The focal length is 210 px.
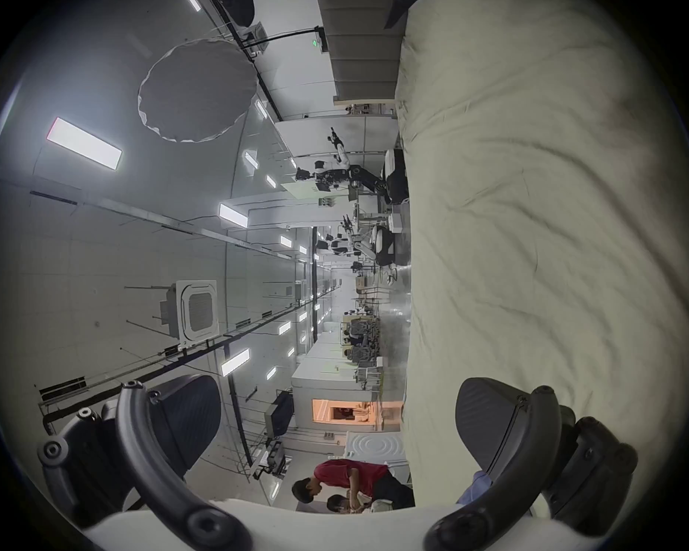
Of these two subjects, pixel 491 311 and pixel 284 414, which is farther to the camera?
pixel 284 414

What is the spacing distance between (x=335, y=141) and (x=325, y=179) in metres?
0.521

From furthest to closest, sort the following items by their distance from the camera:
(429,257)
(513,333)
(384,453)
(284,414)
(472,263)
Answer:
(284,414)
(384,453)
(429,257)
(472,263)
(513,333)

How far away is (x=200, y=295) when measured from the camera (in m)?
2.951

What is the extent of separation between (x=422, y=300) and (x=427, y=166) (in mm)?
511

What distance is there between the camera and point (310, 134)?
8.689 ft

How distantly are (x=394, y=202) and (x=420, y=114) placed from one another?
6.609 ft

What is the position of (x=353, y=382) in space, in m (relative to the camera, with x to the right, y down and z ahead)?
(0.299, 3.620, 6.520)

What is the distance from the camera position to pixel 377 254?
4.069 meters

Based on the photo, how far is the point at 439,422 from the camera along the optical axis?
1.612 feet

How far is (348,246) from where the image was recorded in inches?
161.68

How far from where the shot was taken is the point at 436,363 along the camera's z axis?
59.7 cm

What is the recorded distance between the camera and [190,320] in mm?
2677

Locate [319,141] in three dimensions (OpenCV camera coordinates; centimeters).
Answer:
(-38.5, -209.3, 286.0)

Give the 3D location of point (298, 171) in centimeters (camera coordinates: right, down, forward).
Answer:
(-62.3, -141.9, 261.8)

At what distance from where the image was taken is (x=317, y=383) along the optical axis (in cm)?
664.9

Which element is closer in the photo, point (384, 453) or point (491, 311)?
point (491, 311)

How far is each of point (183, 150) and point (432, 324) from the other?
6477mm

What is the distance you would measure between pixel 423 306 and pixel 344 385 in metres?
6.829

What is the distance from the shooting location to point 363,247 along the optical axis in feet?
13.625

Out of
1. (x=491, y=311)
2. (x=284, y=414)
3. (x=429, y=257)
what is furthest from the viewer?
(x=284, y=414)

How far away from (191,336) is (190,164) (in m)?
4.666
